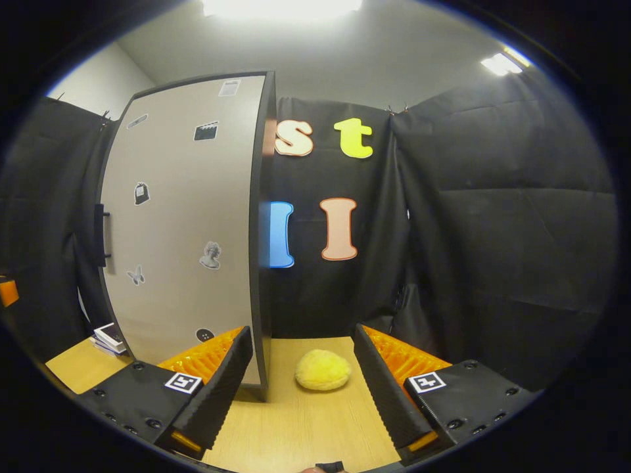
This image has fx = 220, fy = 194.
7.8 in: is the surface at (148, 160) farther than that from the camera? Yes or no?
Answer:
yes
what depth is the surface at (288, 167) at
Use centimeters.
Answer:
89.4 cm
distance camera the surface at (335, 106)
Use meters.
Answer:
0.911 m
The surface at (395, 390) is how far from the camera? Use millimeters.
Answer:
65 mm
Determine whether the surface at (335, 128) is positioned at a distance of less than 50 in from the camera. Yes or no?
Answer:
yes
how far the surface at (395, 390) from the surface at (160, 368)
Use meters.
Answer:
0.110 m
